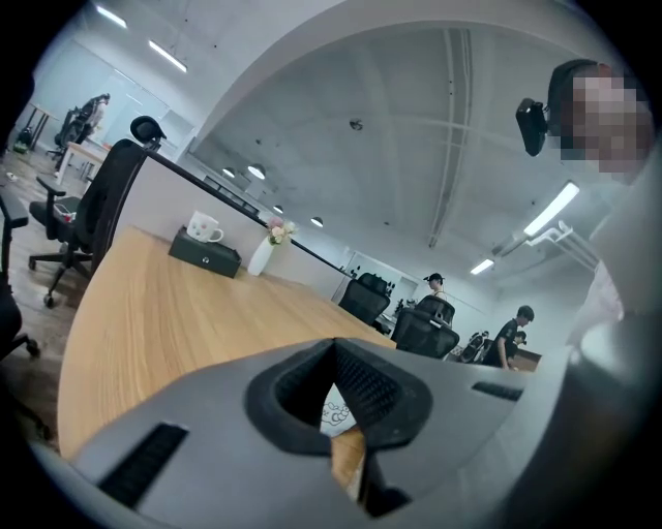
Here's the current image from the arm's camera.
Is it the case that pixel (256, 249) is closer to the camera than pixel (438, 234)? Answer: yes
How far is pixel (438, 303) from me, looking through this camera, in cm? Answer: 108.8
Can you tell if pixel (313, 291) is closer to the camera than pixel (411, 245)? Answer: yes
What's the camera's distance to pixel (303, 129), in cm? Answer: 273.8
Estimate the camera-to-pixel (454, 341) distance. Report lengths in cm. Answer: 90.1
